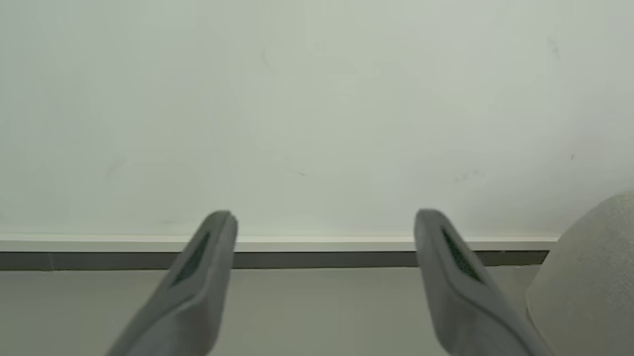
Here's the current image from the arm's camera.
For this image, determine the depth of the spot at (548, 86).
[1] 70.5 cm
[2] 155.1 cm
[3] 32.1 cm
[4] 341.0 cm
[1] 70.5 cm
Given 40 cm, is the spot at (604, 7) nearer the camera than that?
[1] No
[2] Yes
[1] No
So is the spot at (211, 300) further from the camera than 10 cm, would you say?
[1] No
[2] Yes
[1] No
Is the spot at (495, 83) in front of the spot at (24, 119), as seen from the camera?
[1] No
[2] Yes
[1] No
Between the spot at (301, 85) and the spot at (604, 7), how far is it?
[1] 143.2 cm
[2] 252.6 cm
[3] 81.2 cm
[4] 46.0 cm
[4] 46.0 cm
Give the 3D distance separating the spot at (384, 97) and the spot at (211, 300).
[1] 60.6 cm
[2] 35.3 cm
[3] 104.2 cm
[1] 60.6 cm
Depth reading at the spot at (384, 97)?
[1] 66.2 cm
[2] 143.3 cm
[3] 97.4 cm
[4] 210.7 cm
[1] 66.2 cm
depth of the spot at (301, 85)
[1] 135.3 cm
[2] 62.7 cm
[2] 62.7 cm
